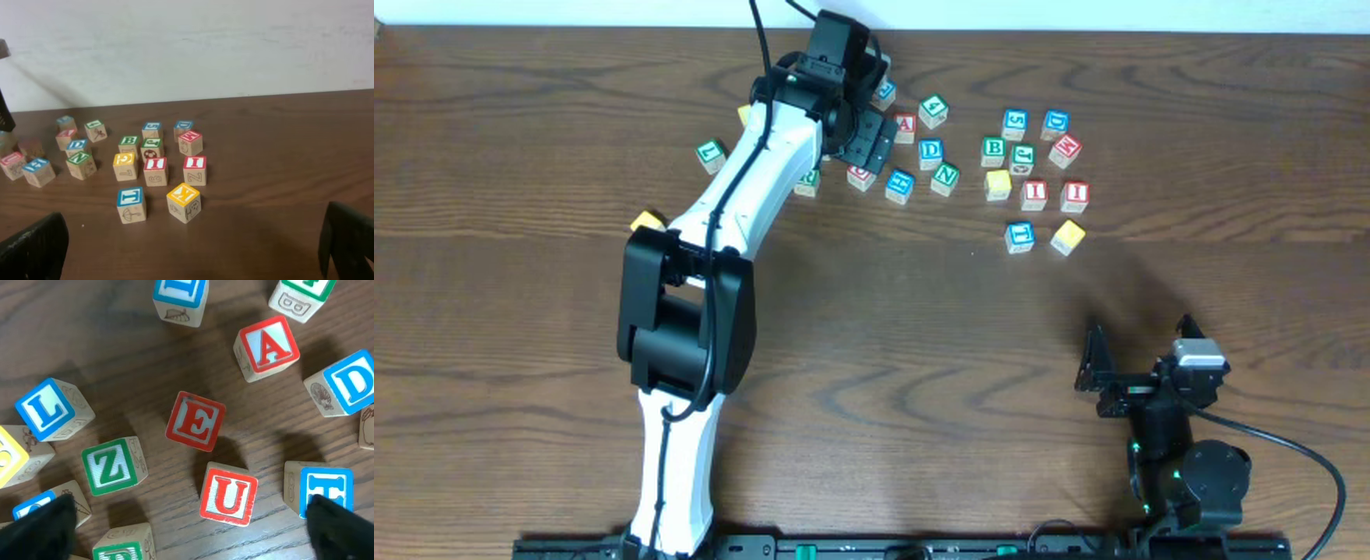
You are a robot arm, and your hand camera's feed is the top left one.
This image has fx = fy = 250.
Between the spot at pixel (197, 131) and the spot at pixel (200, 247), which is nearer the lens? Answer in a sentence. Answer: The spot at pixel (200, 247) is closest.
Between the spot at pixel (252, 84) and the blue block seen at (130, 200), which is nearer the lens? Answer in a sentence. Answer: The blue block seen at (130, 200) is closest.
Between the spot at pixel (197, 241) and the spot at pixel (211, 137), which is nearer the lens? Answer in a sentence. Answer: The spot at pixel (197, 241) is closest.
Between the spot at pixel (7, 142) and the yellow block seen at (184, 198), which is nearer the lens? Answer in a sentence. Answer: The yellow block seen at (184, 198) is closest.
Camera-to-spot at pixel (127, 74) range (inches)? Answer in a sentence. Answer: It's about 23.4 inches away.
